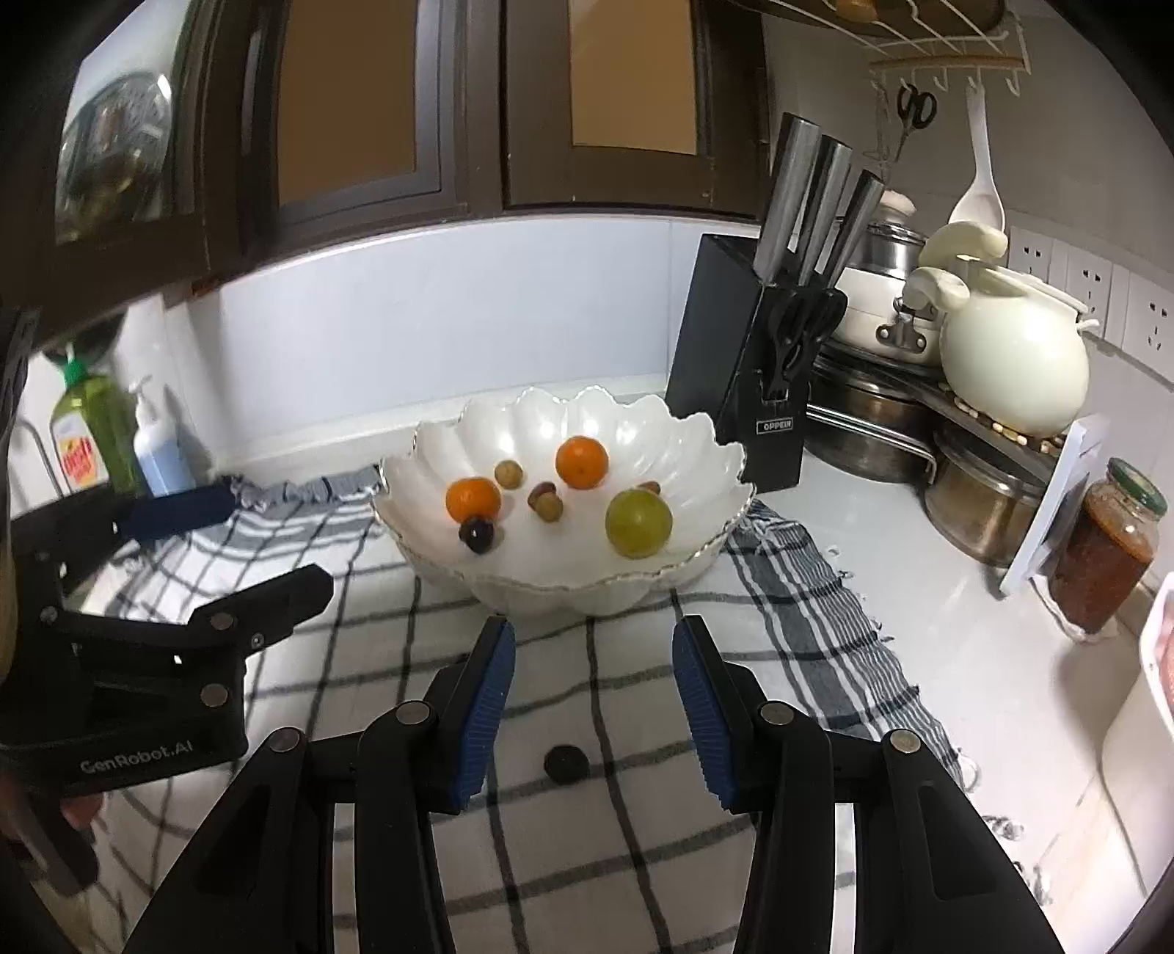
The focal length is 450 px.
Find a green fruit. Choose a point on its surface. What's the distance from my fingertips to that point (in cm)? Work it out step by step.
Where the fingertips would meet: at (597, 629), depth: about 12.9 cm
Green fruit: at (639, 523), depth: about 31.0 cm
Ahead = object depth - fingertip depth = 31.0 - 12.9 = 18.1 cm
Right of the fingertips: about 3.0 cm
Down from the fingertips: about -2.4 cm
Straight-line distance = sqrt(ahead^2 + right^2 + down^2) = sqrt(18.1^2 + 3.0^2 + (-2.4)^2) = 18.5 cm
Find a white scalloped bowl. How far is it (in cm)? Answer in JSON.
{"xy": [705, 448], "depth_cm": 37.8}
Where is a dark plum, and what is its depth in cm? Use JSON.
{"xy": [478, 534], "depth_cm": 32.9}
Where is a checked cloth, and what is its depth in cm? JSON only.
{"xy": [588, 845], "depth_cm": 16.9}
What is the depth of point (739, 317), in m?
0.325
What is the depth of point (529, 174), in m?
0.413
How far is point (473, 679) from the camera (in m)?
0.090
